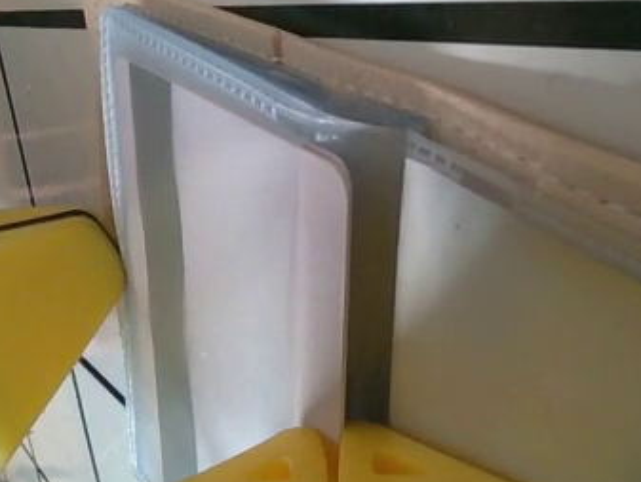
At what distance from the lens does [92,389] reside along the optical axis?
22.7 centimetres

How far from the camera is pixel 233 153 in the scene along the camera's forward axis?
106 millimetres

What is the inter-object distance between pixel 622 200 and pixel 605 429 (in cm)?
2.3

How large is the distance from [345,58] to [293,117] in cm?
1.1

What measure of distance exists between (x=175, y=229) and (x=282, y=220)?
36 mm

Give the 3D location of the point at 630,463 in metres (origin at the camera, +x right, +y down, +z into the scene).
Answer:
(0.029, 0.021, 0.072)

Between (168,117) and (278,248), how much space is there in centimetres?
3.2

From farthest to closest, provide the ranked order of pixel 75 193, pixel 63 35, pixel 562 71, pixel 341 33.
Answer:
pixel 75 193
pixel 63 35
pixel 341 33
pixel 562 71

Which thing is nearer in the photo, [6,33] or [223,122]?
[223,122]

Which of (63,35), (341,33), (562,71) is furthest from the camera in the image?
(63,35)

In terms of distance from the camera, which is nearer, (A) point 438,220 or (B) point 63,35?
(A) point 438,220

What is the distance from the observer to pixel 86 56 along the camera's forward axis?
0.153 m

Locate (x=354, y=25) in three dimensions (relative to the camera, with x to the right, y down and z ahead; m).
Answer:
(0.004, -0.025, 0.085)

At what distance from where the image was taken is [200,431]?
14.6 cm

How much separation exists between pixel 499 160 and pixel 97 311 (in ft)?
0.282

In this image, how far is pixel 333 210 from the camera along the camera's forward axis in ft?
0.271

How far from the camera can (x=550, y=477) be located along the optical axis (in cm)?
8.1

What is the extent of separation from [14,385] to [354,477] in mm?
69

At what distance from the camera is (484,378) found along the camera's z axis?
0.277 ft

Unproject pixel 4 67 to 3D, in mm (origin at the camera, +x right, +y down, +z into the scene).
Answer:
(-87, -48, 204)

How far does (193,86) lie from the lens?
0.102 metres

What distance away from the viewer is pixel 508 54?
0.226ft
